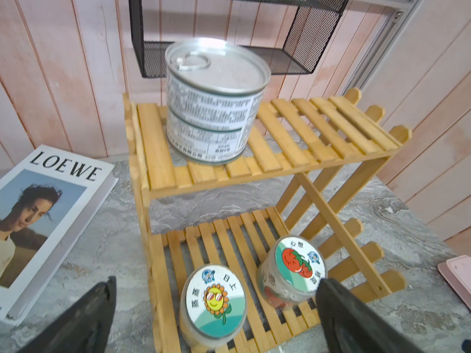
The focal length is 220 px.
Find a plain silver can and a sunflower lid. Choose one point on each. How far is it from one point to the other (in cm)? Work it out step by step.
Plain silver can: at (218, 76), depth ≈ 13.7 cm
Sunflower lid: at (216, 305), depth ≈ 26.1 cm
Difference across the image ≈ 21.2 cm
Depth difference = 26.1 - 13.7 = 12.4 cm
Straight-line distance = √(difference across the image² + depth difference²) = √(21.2² + 12.4²) = 24.6 cm
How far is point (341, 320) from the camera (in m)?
0.079
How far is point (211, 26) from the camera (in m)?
0.429
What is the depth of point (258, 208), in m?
0.497
